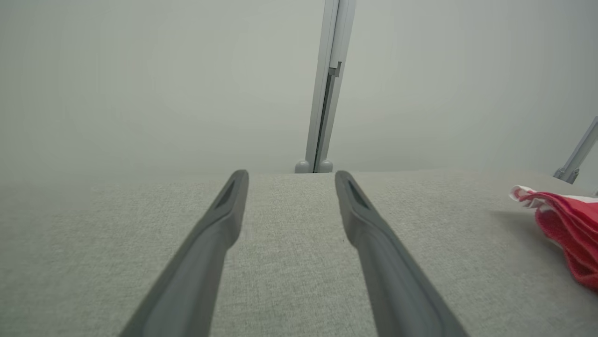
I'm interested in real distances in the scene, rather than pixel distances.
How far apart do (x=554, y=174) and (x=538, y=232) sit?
1.05 meters

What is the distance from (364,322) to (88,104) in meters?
0.61

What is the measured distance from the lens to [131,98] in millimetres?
467

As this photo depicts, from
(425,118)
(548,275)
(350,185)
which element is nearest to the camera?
(350,185)

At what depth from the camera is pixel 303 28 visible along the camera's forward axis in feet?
1.58

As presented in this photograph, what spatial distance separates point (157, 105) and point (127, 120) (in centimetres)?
7.3

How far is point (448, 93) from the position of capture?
63.3 cm

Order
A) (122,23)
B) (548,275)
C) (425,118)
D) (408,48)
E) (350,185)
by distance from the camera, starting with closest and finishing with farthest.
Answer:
(350,185)
(548,275)
(122,23)
(408,48)
(425,118)

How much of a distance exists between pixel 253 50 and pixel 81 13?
1.031ft

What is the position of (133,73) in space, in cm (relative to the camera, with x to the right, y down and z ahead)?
(-33.2, -18.1, 44.7)

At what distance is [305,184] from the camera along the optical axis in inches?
12.31

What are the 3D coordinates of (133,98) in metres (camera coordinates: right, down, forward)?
(-0.346, -0.136, 0.468)

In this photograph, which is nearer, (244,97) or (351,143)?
(244,97)

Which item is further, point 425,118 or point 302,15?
point 425,118

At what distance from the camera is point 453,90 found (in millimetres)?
631

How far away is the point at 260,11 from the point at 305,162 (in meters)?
0.36

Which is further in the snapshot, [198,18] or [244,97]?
[244,97]

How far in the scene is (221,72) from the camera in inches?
19.06

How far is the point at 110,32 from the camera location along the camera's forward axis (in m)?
0.41

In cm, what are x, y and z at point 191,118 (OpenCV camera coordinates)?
(-24.2, -10.1, 51.2)

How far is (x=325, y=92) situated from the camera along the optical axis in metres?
0.57

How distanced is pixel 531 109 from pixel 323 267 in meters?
0.96

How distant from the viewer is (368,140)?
2.131 ft
